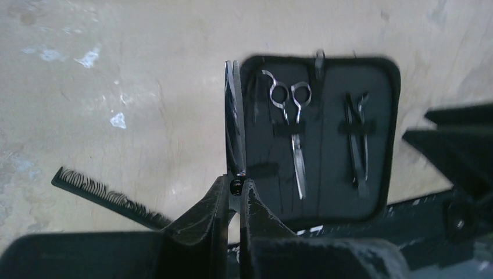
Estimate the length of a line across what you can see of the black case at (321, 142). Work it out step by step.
True span ~ 22.0 cm
Edges: (319, 55), (323, 223)
Span in pixels = sqrt((323 - 319)**2 + (223 - 55)**2) = 168 px
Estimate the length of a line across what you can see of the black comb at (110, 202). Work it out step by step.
True span ~ 2.3 cm
Edges: (108, 209), (116, 191)
Span in pixels = sqrt((116 - 108)**2 + (209 - 191)**2) = 20 px
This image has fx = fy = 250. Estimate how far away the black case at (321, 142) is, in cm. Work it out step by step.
Depth = focal length * true span / span in pixels = 250 * 22.0 / 168 = 32.7 cm
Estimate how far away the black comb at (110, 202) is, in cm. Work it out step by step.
Depth = focal length * true span / span in pixels = 250 * 2.3 / 20 = 28.8 cm
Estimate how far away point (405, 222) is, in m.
0.37
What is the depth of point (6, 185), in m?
0.27
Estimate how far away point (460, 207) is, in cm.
37.7
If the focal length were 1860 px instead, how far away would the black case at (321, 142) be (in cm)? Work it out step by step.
Depth = focal length * true span / span in pixels = 1860 * 22.0 / 168 = 243.6 cm
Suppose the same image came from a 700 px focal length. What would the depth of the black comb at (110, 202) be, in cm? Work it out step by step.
Depth = focal length * true span / span in pixels = 700 * 2.3 / 20 = 80.5 cm
